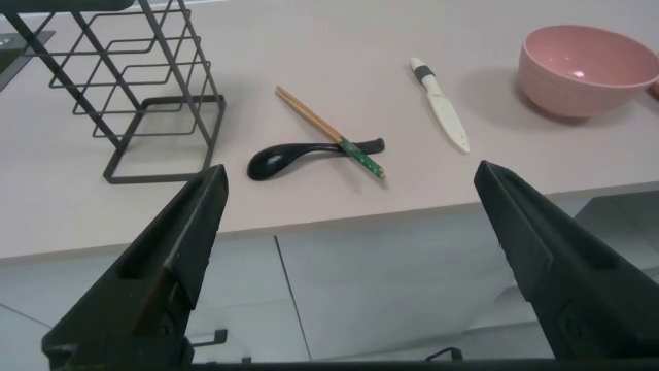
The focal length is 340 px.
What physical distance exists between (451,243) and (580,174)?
0.17 metres

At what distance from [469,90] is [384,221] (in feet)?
0.90

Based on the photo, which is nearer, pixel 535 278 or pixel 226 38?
pixel 535 278

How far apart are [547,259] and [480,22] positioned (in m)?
0.73

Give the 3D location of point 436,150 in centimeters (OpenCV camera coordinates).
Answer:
(12.9, -4.5, 40.9)

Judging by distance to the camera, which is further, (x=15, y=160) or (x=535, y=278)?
(x=15, y=160)

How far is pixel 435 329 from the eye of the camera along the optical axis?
2.705 ft

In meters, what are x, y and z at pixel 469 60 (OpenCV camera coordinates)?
(0.232, -0.214, 0.560)

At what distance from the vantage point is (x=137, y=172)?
0.39 meters

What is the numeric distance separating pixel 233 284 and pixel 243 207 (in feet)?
0.55

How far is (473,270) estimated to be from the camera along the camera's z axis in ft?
1.77

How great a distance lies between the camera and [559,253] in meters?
0.08

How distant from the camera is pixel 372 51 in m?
0.58

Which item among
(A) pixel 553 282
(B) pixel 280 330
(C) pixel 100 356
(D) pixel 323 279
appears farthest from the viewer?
(B) pixel 280 330

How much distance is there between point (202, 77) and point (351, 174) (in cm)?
31.2

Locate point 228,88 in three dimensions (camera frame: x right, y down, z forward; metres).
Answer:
(-0.154, -0.152, 0.509)

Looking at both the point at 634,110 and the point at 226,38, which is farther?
the point at 226,38

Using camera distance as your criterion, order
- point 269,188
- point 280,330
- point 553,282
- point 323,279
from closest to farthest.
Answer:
point 553,282 < point 269,188 < point 323,279 < point 280,330

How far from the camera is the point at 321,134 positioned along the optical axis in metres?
0.43

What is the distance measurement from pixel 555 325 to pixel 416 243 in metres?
0.36

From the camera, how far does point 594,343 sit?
0.230 feet

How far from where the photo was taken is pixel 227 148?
0.42 metres

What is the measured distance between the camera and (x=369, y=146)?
40.2 centimetres
